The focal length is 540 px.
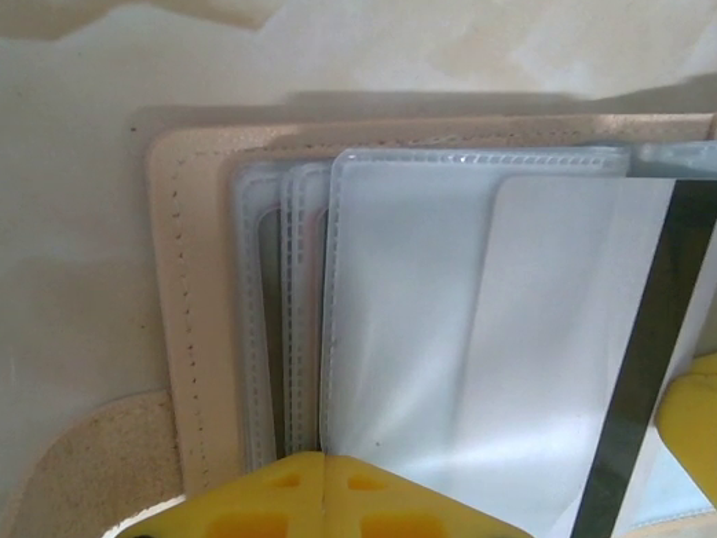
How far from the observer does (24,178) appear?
6.8 centimetres

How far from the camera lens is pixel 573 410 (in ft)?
0.374

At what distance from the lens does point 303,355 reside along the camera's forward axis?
0.089 metres

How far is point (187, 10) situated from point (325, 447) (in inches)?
2.85

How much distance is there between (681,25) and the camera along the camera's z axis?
106mm

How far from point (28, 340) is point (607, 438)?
0.376 feet

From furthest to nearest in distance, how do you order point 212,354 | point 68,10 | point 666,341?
point 666,341, point 212,354, point 68,10

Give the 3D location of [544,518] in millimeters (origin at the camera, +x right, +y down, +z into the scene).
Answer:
(41, 56, 122)

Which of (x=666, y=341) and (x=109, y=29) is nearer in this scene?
(x=109, y=29)

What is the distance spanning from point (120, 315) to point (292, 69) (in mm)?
45

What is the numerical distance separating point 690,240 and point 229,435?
0.311 feet

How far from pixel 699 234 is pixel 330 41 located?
8.1 cm

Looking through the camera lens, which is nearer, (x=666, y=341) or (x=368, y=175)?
(x=368, y=175)

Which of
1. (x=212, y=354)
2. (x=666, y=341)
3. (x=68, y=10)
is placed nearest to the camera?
(x=68, y=10)

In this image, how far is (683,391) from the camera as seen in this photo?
114 millimetres

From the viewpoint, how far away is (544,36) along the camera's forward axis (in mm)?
94

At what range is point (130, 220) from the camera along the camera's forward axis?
7.6 centimetres

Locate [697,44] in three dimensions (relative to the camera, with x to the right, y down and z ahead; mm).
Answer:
(65, -43, 109)

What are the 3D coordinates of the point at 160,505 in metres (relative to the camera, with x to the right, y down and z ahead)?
(-0.035, 0.042, 0.092)

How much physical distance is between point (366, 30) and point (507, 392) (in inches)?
2.77

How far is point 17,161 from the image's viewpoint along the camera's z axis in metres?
0.067

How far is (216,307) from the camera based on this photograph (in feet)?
0.274

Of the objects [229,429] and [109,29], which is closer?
[109,29]
